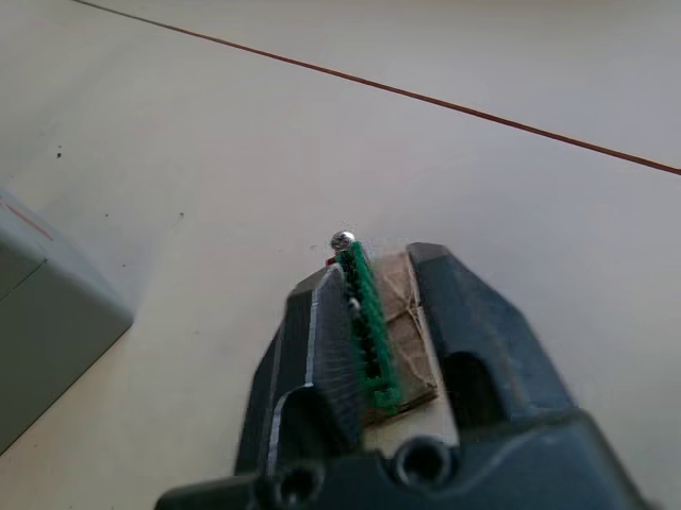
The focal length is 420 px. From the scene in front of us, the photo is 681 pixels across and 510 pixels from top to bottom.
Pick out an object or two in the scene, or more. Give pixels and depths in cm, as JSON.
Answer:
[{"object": "green strip", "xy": [369, 319], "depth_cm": 10.2}]

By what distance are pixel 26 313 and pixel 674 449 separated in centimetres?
15.3

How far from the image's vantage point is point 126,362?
0.428 ft

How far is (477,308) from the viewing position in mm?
70

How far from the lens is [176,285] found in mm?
142

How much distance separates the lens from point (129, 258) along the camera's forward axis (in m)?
0.16

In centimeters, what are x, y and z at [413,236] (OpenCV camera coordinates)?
(2.1, -0.4, 12.2)

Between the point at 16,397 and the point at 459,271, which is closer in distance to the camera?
the point at 459,271

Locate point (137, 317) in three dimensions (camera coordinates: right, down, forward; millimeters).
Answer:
(-68, 22, 139)

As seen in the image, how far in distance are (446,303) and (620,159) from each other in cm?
9.3

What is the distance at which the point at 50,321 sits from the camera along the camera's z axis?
0.11 meters

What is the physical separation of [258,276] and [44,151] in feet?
0.56

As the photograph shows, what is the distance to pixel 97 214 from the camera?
177mm

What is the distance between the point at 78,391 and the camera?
0.423 feet

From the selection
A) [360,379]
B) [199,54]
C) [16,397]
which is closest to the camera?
[360,379]

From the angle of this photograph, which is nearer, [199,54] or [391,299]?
[391,299]

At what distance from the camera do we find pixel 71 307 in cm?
11.7

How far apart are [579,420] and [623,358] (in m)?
0.06
